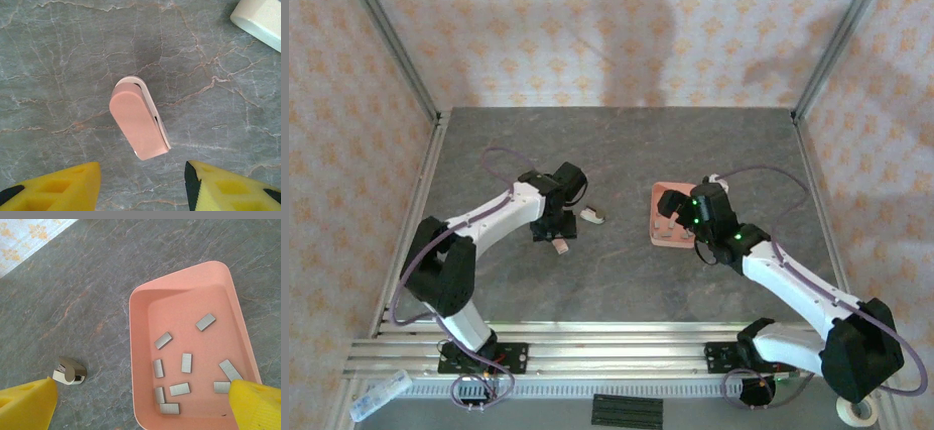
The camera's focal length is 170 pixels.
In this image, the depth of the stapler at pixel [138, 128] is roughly 11.6 cm.
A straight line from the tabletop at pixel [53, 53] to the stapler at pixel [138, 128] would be 9.3 cm long.
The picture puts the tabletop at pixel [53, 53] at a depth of 13.9 cm.
